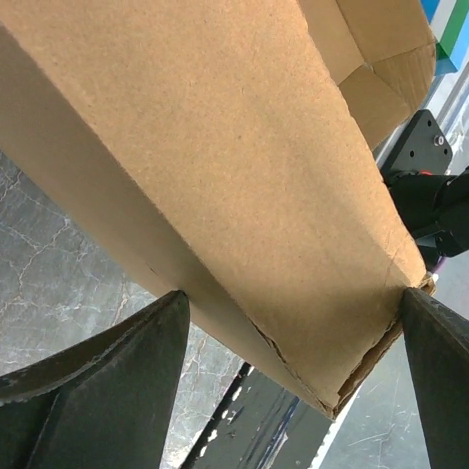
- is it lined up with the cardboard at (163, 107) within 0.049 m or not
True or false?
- False.
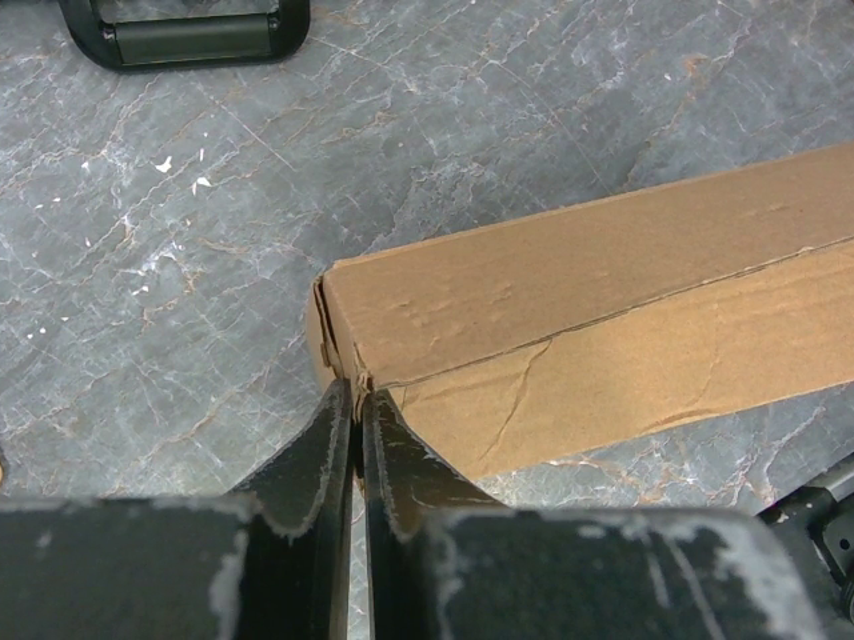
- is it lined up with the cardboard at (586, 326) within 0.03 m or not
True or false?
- False.
